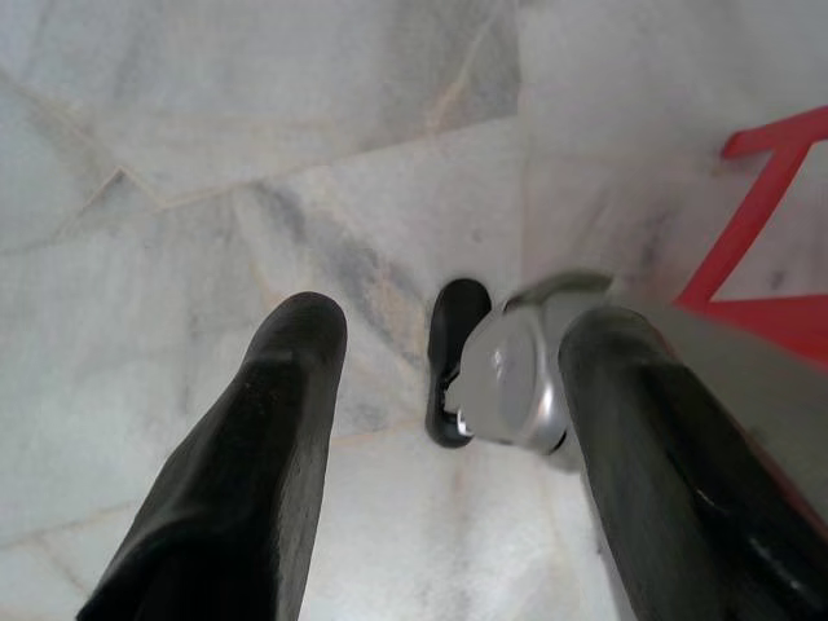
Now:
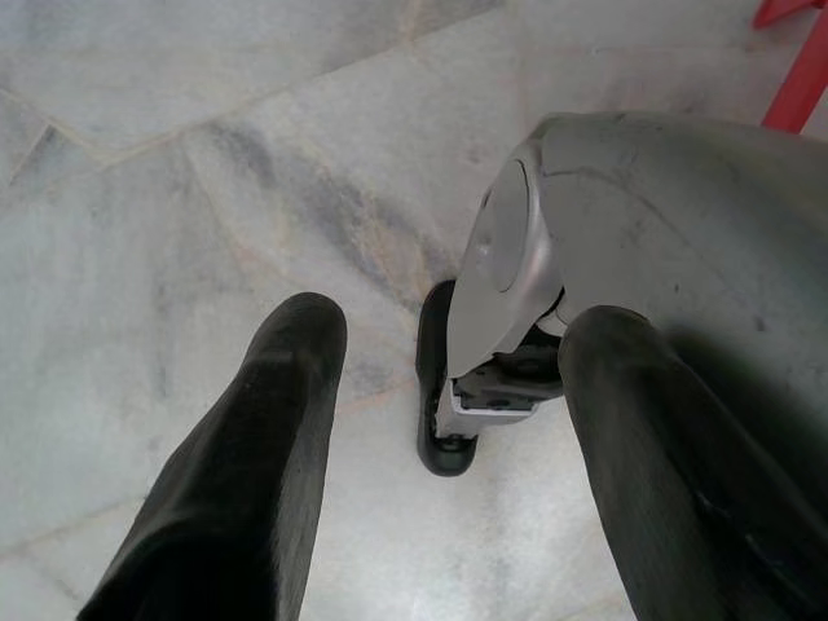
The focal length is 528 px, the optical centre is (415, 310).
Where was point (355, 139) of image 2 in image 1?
[378, 210]
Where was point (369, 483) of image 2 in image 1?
[355, 509]
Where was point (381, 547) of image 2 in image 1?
[358, 569]
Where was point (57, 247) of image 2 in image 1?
[110, 273]
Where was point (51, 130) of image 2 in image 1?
[120, 173]
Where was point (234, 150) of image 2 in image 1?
[274, 208]
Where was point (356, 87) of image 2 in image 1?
[384, 167]
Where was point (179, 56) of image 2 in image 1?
[238, 125]
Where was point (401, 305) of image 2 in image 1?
[401, 357]
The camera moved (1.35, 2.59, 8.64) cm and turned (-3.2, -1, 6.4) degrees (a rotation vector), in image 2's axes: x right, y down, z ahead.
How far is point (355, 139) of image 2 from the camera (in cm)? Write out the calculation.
Same point in image 1: (378, 210)
Lens distortion: small
Without the rotation = (378, 210) rotated by (3.2, 1, -6.4) degrees = (374, 184)
Shift in y = 184 - 139 = 45 px
Pixels from centre = 184 - 310 = -126 px
Depth = (focal length * move down - pixels from centre * move ahead) / shift = (528 * 2.59 - (-126) * 8.64) / 45 = (1367.52 - (-1088.64)) / 45 = 2456.16 / 45 = 54.6 cm
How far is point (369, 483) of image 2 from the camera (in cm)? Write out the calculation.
Same point in image 1: (355, 509)
Lens distortion: small
Without the rotation = (355, 509) rotated by (3.2, 1, -6.4) degrees = (386, 481)
Shift in x = 386 - 369 = 17 px
Pixels from centre = 386 - 415 = -29 px
Depth = (focal length * move right - pixels from centre * move ahead) / shift = (528 * 1.35 - (-29) * 8.64) / 17 = (712.8 - (-250.56)) / 17 = 963.36 / 17 = 56.7 cm
